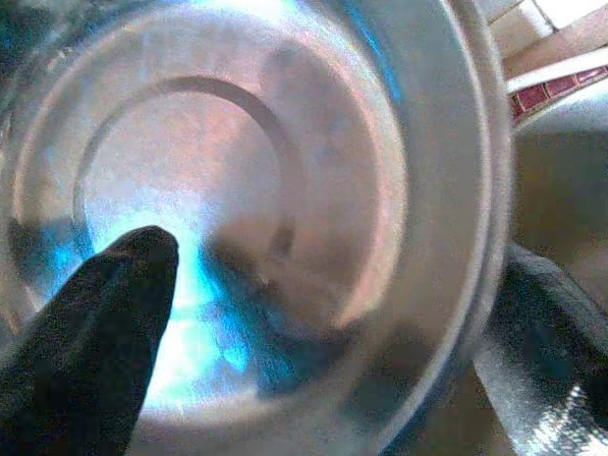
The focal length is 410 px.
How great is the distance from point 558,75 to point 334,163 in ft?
0.873

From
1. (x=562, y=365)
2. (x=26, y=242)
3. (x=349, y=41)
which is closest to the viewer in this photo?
(x=562, y=365)

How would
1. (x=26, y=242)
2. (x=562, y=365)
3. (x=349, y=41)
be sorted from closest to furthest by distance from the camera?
1. (x=562, y=365)
2. (x=349, y=41)
3. (x=26, y=242)

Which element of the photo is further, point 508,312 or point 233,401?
point 233,401

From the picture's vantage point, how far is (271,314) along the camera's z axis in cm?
10.8

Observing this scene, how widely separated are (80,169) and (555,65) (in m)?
0.318

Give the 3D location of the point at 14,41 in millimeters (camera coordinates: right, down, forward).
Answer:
(-89, -58, 122)

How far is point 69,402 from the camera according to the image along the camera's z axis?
5.7 centimetres

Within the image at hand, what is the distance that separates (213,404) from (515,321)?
77 mm

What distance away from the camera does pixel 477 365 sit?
84 mm

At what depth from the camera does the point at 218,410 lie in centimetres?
10.6

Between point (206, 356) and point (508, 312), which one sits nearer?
point (508, 312)

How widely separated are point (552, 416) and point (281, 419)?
0.057m

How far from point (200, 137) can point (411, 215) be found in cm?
6.2

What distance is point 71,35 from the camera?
0.124m

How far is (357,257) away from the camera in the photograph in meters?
0.103

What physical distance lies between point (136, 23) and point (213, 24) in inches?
0.98

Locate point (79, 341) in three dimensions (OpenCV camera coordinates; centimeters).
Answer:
(-3.3, 1.7, 5.9)

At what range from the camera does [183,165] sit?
0.379 feet

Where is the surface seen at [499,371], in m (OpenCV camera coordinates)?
(0.037, 0.027, 0.078)

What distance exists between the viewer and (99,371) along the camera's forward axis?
0.062m

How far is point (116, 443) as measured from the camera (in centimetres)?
6.6
